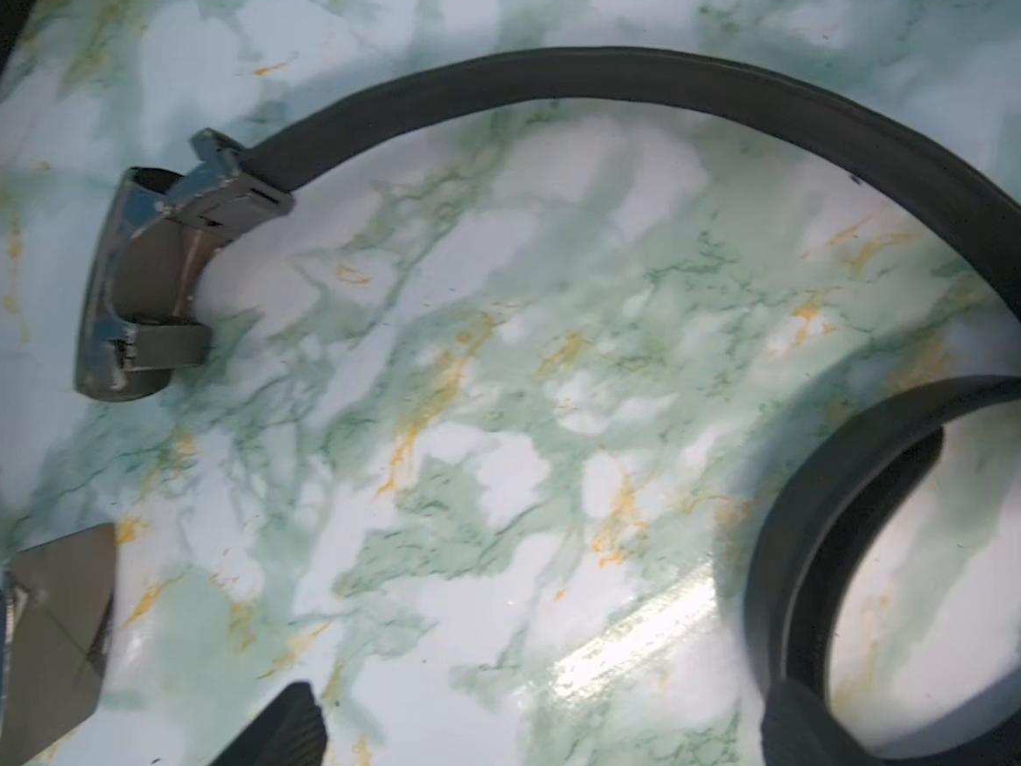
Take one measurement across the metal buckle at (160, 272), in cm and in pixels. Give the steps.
True size ≈ 8.2 cm
Edges: (89, 396), (235, 143)
Apparent size = √((235 - 89)² + (396 - 143)²) = 292 px
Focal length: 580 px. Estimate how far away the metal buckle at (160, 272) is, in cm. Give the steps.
Depth = focal length · true size / apparent size = 580 · 8.2 / 292 = 16.3 cm
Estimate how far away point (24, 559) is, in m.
0.180
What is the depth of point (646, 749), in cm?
22.3
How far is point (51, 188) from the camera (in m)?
0.202
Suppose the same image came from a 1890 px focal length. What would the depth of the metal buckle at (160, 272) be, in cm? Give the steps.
Depth = focal length · true size / apparent size = 1890 · 8.2 / 292 = 53.1 cm
